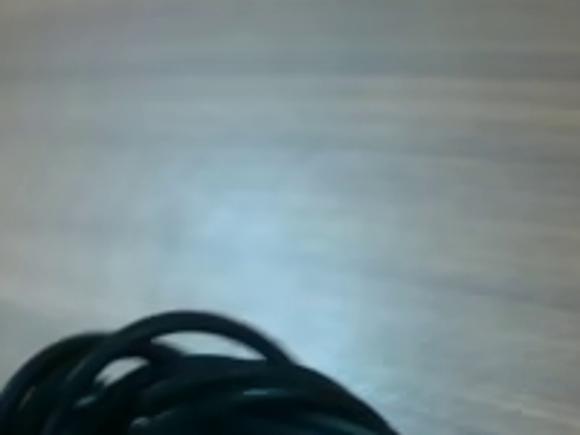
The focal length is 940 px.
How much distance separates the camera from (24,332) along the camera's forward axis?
51.6cm

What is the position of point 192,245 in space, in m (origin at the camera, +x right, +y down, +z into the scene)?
(-0.048, 0.014, 0.479)

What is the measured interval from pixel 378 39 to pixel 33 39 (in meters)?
0.255

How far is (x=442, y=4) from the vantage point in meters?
0.457

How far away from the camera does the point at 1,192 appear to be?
0.571 metres

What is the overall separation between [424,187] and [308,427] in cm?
23.3

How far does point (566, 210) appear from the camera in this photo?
1.257 feet

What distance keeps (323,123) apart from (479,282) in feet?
0.403

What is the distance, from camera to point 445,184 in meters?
0.417

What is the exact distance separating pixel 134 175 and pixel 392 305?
0.181 meters

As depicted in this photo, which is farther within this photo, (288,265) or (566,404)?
(288,265)

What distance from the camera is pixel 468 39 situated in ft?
1.448

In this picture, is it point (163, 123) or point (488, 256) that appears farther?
point (163, 123)

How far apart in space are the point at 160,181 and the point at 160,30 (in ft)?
0.330

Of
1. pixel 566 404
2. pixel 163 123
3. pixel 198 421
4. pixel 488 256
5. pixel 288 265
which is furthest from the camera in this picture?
pixel 163 123

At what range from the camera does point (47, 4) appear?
0.620 metres

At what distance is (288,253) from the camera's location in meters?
0.447

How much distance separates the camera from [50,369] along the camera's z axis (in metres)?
0.226

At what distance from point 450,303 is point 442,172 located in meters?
0.062

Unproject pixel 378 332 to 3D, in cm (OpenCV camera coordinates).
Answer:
(3.9, 5.0, 40.6)

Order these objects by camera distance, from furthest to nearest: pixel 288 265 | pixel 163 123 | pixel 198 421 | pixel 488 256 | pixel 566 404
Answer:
pixel 163 123
pixel 288 265
pixel 488 256
pixel 566 404
pixel 198 421

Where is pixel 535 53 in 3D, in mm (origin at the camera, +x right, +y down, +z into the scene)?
(110, -73, 421)

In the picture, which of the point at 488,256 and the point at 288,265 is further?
the point at 288,265
